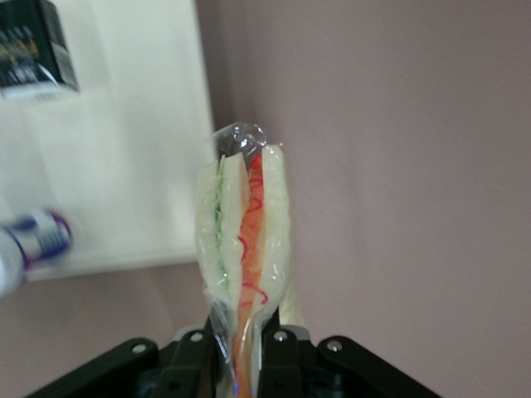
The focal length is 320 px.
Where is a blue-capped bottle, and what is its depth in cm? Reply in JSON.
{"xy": [29, 240], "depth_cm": 25.7}
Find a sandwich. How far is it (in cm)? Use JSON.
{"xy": [245, 240], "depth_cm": 13.3}
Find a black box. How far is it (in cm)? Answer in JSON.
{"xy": [33, 46], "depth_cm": 24.9}
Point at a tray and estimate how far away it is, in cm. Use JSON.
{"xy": [125, 149], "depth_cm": 29.3}
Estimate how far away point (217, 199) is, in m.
0.144
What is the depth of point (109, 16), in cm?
27.5
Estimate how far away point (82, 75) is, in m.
0.282
